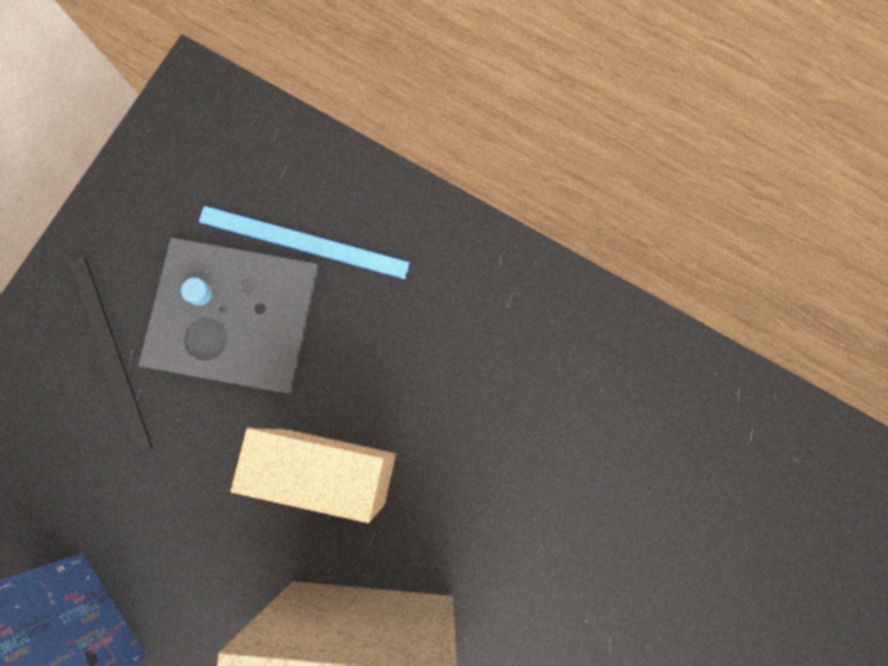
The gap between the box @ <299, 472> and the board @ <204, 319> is 3.5 centimeters.
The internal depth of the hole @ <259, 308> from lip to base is 0.7 centimeters.
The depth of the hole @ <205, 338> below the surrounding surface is 0.7 centimeters.
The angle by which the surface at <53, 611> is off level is 90°.
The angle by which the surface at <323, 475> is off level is 0°.
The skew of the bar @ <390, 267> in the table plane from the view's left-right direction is 16°.
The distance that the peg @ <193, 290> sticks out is 1.8 centimeters.
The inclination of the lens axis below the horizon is 81°.
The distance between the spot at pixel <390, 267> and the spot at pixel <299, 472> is 24.9 centimeters.
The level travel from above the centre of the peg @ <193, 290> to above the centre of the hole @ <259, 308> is 6.3 centimeters.
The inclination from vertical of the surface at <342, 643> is 0°.
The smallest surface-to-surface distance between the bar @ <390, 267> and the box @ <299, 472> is 17.5 centimeters.
